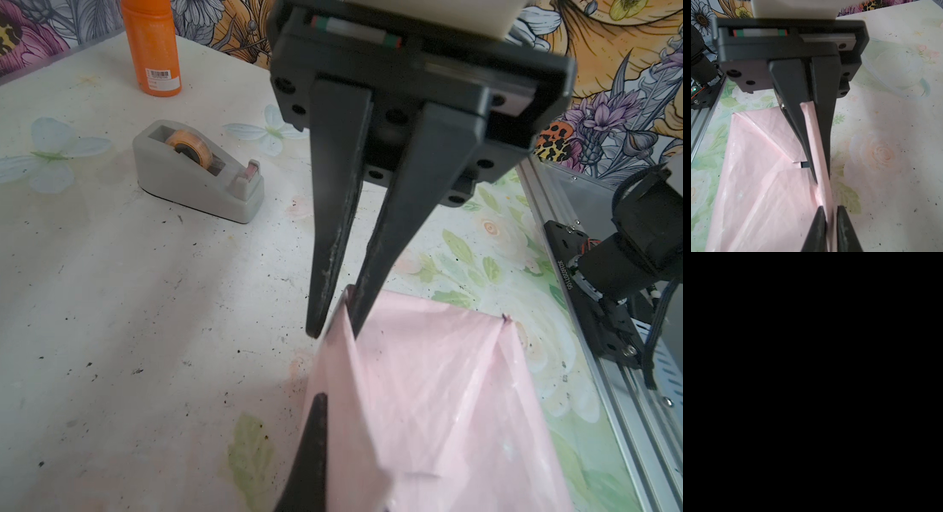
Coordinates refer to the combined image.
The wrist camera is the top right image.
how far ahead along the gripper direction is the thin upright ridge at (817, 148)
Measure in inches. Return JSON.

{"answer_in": 0.5}

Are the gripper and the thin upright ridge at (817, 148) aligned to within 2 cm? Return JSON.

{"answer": false}

